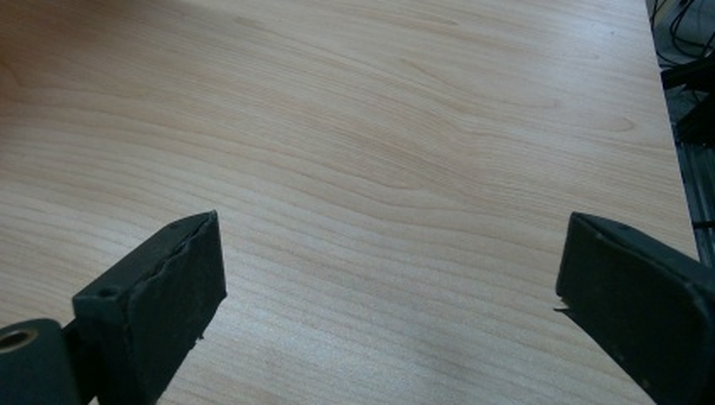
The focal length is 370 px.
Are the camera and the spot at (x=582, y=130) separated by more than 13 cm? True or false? true
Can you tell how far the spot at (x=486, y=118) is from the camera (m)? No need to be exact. 0.21 m
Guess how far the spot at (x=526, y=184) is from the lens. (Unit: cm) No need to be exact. 19 cm
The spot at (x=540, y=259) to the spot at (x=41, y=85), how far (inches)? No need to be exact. 11 in
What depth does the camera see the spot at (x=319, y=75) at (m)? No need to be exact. 0.23 m
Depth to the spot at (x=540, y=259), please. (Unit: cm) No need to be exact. 17 cm
